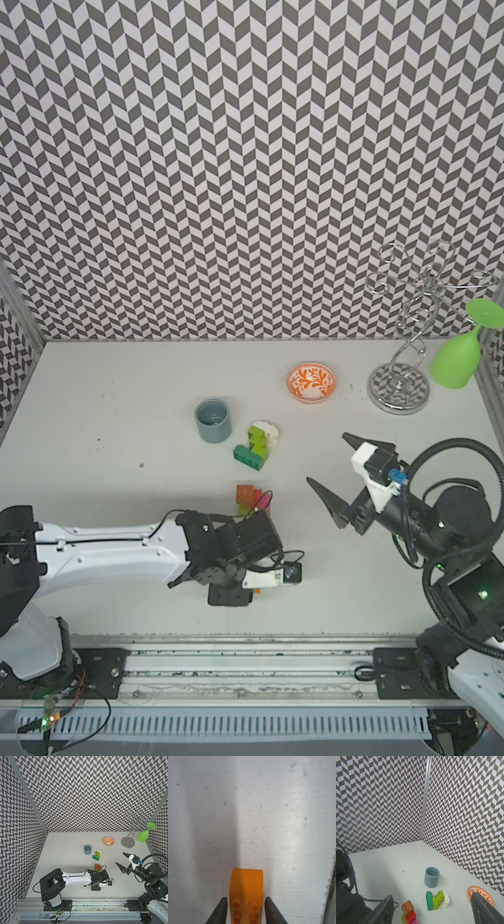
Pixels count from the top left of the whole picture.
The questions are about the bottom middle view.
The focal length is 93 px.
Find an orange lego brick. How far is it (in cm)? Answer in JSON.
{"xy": [246, 886], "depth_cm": 8.1}
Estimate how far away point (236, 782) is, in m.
0.08
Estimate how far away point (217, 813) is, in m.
0.09
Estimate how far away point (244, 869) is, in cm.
9.6
